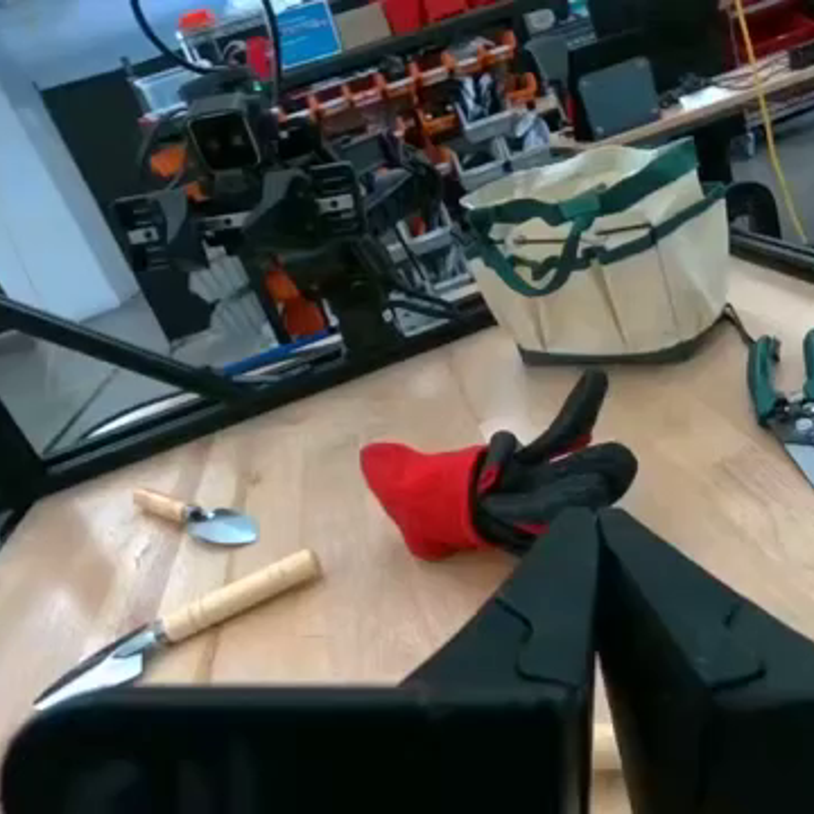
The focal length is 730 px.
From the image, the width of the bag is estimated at 202 mm.
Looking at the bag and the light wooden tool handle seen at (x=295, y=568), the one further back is the bag.
